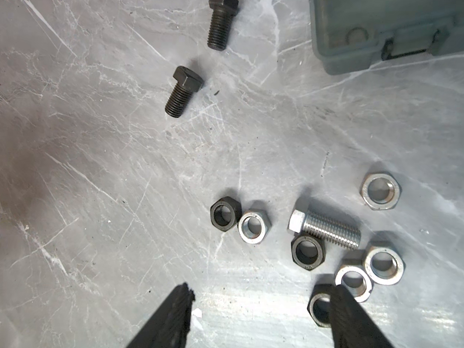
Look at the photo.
> Moving the nuts at column 384, row 265 away from the photo's centre by pushing: which side is the pusher on, left or right?
left
> If a curtain were drawn across the photo starting from the right edge, would the black nut at column 319, row 305 be hidden before the centre is?
yes
> If the image were cropped to keep only x >= width / 2, would the nuts at column 384, row 265 be cut out?
no
